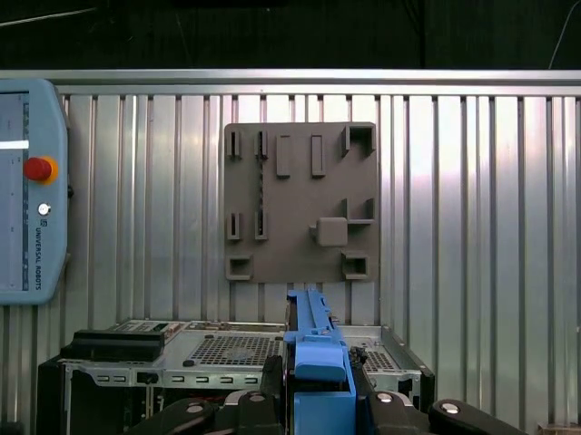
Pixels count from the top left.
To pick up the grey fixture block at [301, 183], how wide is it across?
~201 millimetres
